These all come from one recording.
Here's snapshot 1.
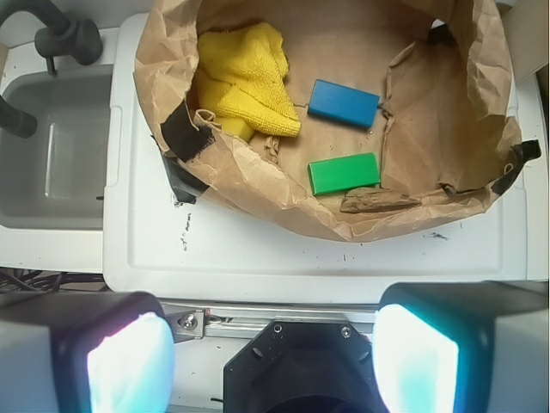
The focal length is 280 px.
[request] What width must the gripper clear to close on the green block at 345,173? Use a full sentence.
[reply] The width of the green block at 345,173 is 31 mm.
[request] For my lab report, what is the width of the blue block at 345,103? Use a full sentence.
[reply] For the blue block at 345,103, the width is 32 mm.
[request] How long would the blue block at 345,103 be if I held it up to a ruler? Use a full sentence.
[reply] The estimate for the length of the blue block at 345,103 is 60 mm.
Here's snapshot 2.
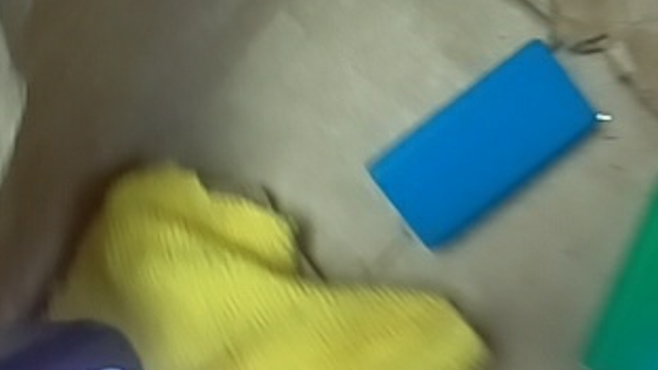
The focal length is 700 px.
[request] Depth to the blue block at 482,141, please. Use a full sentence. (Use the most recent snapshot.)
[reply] The camera's distance to the blue block at 482,141 comes out to 192 mm.
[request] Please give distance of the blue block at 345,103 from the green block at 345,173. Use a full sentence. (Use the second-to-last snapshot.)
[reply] Measured point to point, the blue block at 345,103 and the green block at 345,173 are 64 mm apart.
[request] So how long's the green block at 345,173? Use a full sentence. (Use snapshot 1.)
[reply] The true length of the green block at 345,173, not its pixel size, is 62 mm.
